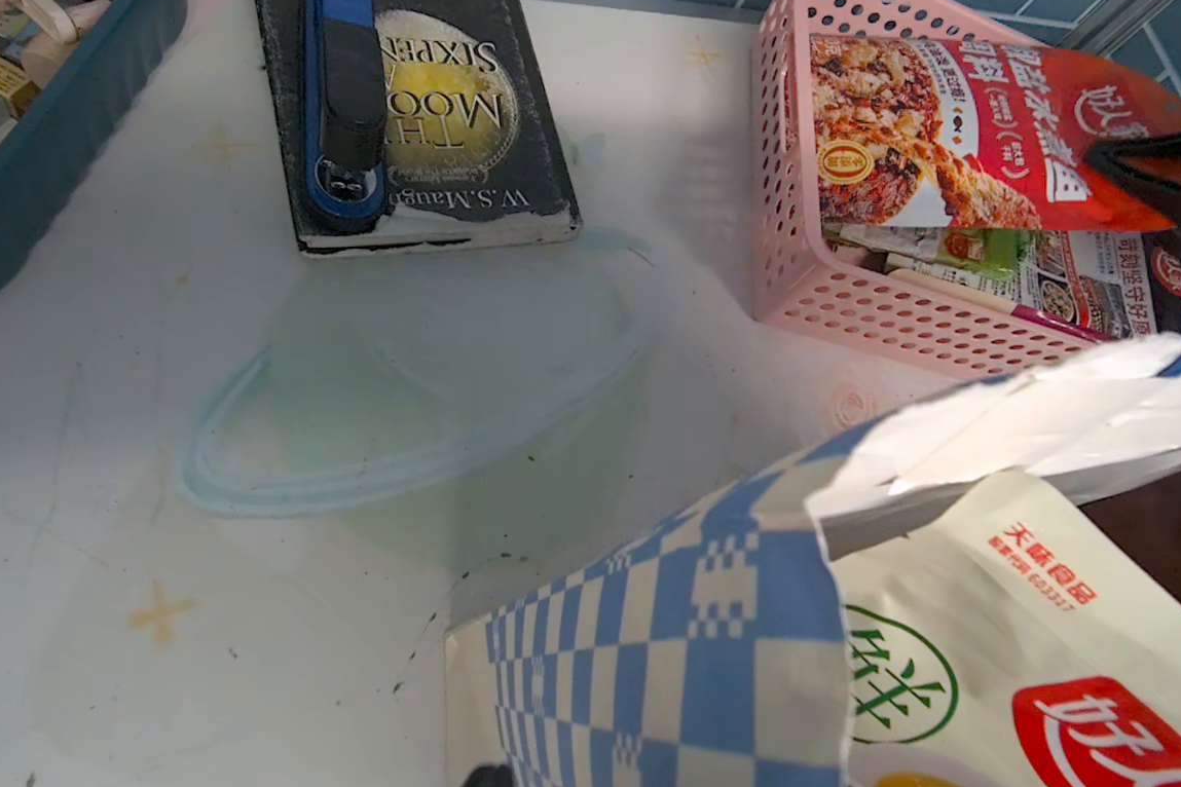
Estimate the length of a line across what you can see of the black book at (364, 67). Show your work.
Real span ≈ 14.7 cm
Edges: (270, 84), (529, 40)
Span in pixels = √((529 − 270)² + (84 − 40)²) = 263 px
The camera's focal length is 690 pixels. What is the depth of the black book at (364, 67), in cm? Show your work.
Depth = focal length × real span / span in pixels = 690 × 14.7 / 263 = 38.6 cm
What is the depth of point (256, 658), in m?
0.282
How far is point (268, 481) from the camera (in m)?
0.305
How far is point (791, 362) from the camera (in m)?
0.442
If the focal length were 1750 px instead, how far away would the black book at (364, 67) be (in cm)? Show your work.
Depth = focal length × real span / span in pixels = 1750 × 14.7 / 263 = 97.8 cm
